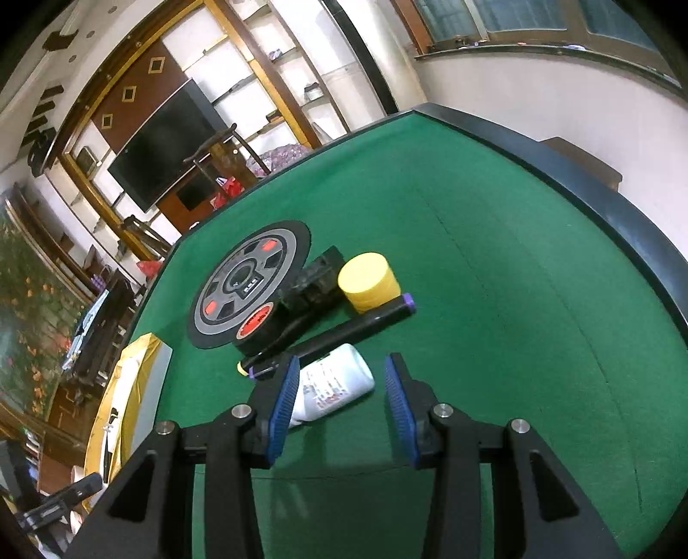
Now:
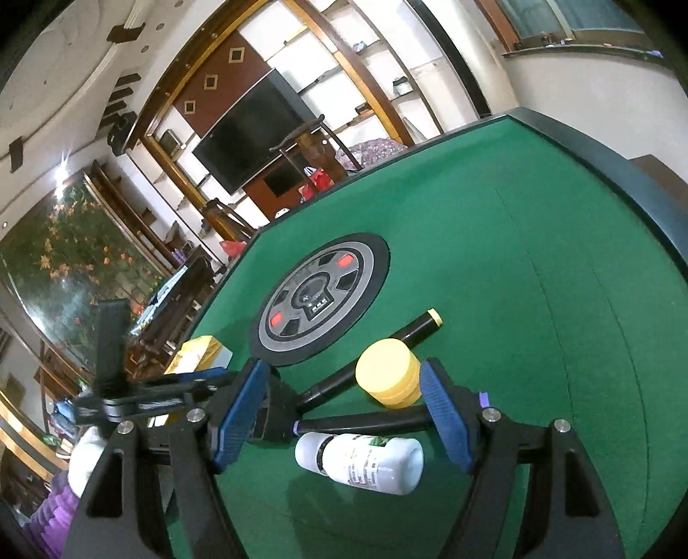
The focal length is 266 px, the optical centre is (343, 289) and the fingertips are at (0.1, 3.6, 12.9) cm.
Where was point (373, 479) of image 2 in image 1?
[340, 385]
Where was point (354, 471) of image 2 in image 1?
[320, 389]
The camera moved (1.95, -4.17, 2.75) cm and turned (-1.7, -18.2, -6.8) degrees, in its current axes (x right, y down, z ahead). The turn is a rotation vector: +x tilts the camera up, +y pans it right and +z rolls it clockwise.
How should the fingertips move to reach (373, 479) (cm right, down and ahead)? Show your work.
In image 1: (340, 385)
Lens distortion: too large to triangulate
Depth ≈ 11.3 cm
Right of the camera ≈ 1.6 cm
Down from the camera ≈ 10.0 cm
Offset = (right, down, depth) − fingertips = (1.6, 10.0, 11.3) − (0.1, 3.6, 12.9) = (1.5, 6.4, -1.6) cm
Between the fingers? no
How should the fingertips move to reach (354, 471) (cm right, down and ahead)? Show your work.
In image 1: (320, 389)
Lens distortion: too large to triangulate
Depth ≈ 11.9 cm
Right of the camera ≈ 0.6 cm
Down from the camera ≈ 9.9 cm
Offset = (right, down, depth) − fingertips = (0.6, 9.9, 11.9) − (0.1, 3.6, 12.9) = (0.5, 6.3, -1.0) cm
Between the fingers? no
